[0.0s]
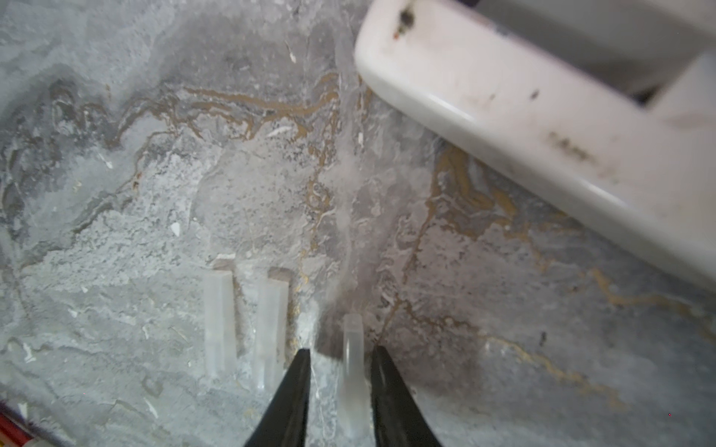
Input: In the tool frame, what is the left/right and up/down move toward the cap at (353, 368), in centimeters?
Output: 0.3cm right, 1.0cm down
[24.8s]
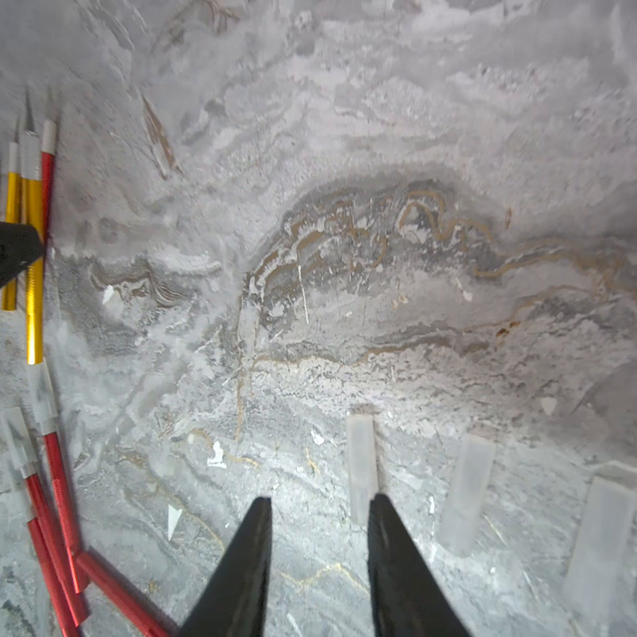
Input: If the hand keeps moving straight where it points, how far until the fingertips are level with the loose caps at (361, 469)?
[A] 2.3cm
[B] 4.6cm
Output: B
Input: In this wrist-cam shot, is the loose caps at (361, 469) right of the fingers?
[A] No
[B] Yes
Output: B
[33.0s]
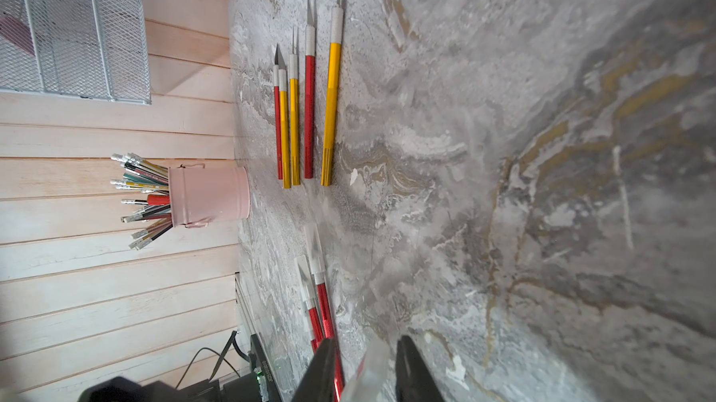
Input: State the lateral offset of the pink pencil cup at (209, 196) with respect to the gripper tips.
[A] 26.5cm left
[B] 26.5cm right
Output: A
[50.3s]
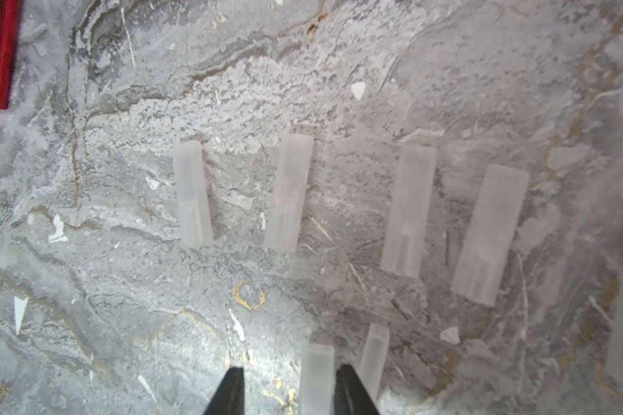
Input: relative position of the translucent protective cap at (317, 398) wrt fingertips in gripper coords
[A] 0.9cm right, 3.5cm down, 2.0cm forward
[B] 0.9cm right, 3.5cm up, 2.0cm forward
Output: A
